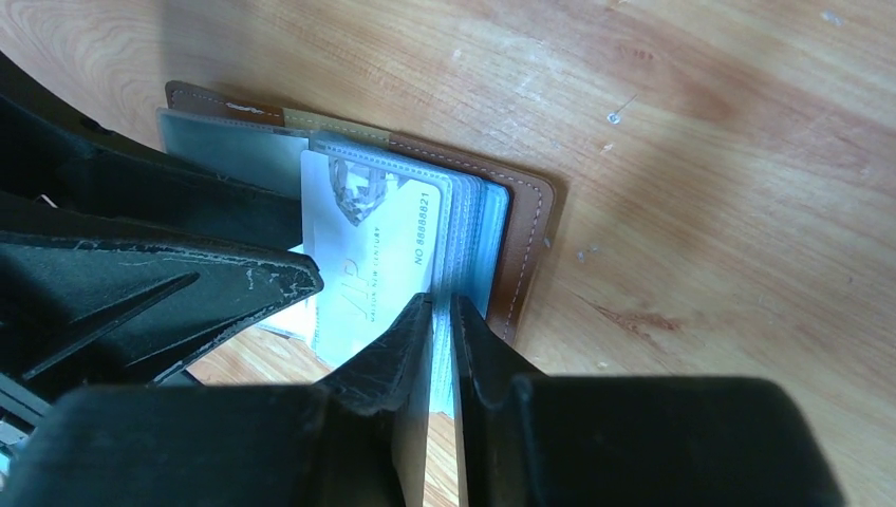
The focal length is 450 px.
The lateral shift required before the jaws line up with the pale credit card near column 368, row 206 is 1.8 cm to the left.
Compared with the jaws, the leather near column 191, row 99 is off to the left.
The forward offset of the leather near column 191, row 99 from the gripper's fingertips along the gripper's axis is 8.5 cm.
